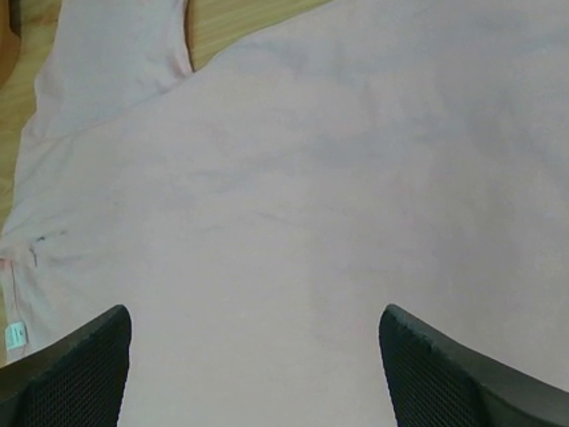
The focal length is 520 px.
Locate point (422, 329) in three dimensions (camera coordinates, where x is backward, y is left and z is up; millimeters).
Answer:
(-119, -32, -27)

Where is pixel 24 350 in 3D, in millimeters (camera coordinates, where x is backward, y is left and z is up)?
(-524, 276, -145)

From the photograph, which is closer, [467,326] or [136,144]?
[467,326]

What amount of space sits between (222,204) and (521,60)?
24.2 cm

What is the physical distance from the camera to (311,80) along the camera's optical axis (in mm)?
413

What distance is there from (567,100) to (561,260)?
0.099 metres

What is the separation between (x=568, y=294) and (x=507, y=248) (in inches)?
1.73

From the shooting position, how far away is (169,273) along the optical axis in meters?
0.450

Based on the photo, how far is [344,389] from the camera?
1.201 feet

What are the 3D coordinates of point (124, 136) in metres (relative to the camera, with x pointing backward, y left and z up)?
(-0.497, 0.155, 0.074)

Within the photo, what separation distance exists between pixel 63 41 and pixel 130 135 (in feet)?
0.520

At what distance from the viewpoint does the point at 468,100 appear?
1.170 ft

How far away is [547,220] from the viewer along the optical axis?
12.78 inches

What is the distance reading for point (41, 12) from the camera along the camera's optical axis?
1.906ft

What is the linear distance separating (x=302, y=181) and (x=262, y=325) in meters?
0.117

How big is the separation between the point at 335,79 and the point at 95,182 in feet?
0.855

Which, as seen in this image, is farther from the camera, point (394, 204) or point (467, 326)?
point (394, 204)

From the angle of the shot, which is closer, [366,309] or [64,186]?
[366,309]

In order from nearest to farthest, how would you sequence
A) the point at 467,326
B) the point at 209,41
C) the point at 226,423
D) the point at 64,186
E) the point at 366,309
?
the point at 467,326
the point at 366,309
the point at 226,423
the point at 209,41
the point at 64,186

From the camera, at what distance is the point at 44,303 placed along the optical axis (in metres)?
0.519

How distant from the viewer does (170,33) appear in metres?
0.485

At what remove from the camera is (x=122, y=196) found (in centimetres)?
48.7

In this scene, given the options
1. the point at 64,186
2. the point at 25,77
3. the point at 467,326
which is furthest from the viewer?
the point at 25,77
